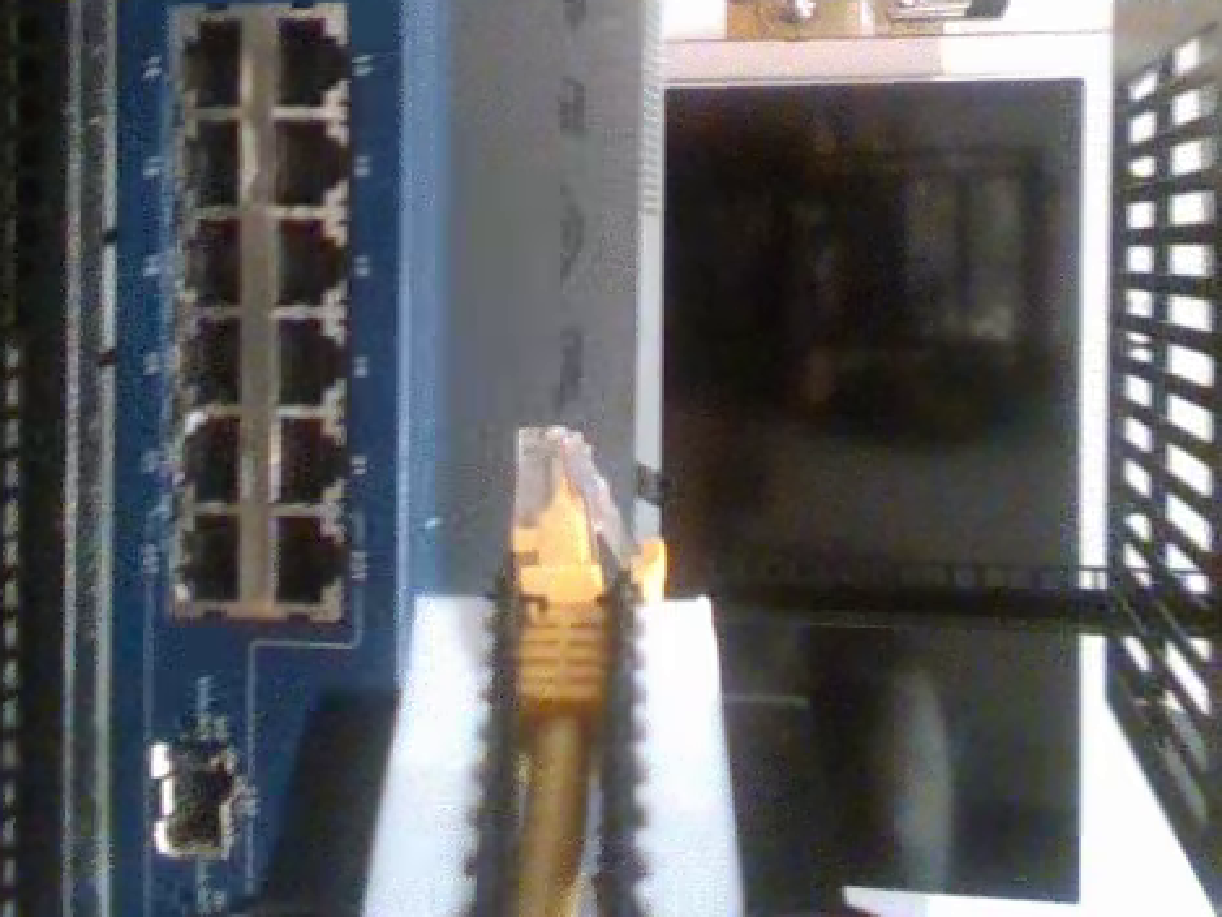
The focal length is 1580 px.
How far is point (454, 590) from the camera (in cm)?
25.2
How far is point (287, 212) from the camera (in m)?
0.227
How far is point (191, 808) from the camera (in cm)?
23.1
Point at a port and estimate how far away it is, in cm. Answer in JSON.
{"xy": [191, 775], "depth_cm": 23.1}
